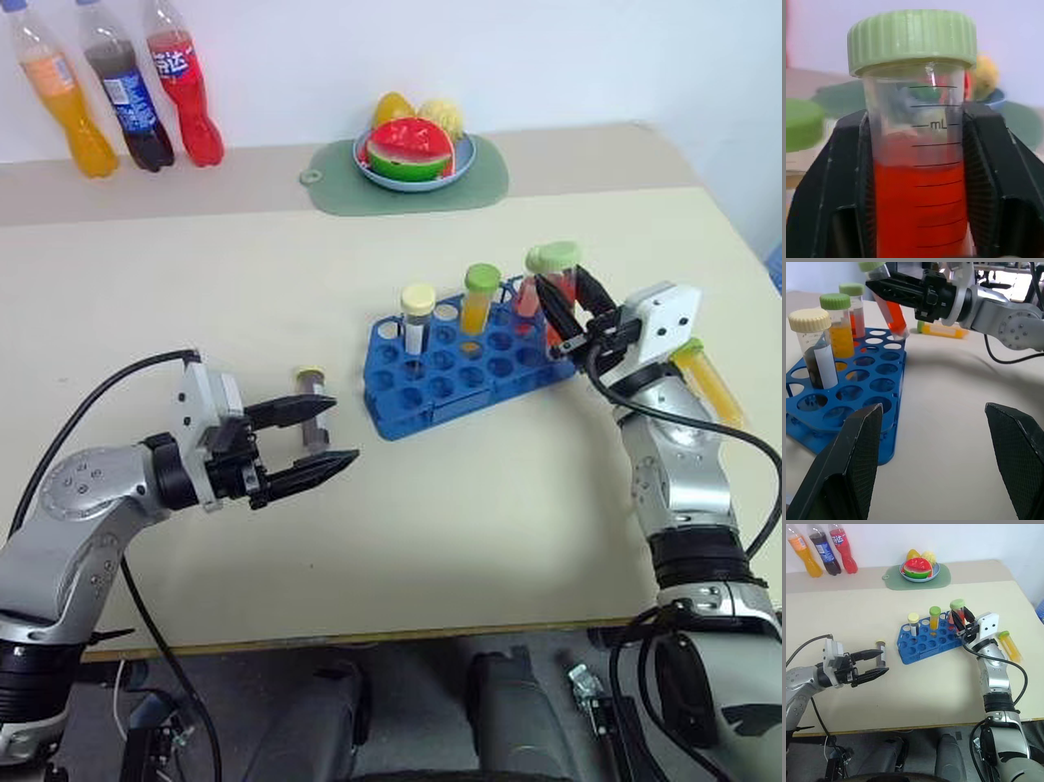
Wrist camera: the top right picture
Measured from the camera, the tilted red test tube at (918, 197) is 89 mm away.
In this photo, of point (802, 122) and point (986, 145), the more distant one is point (802, 122).
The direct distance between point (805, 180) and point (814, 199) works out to 6 mm.
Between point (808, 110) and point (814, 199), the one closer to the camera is point (814, 199).
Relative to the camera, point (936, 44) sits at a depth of 80 mm.
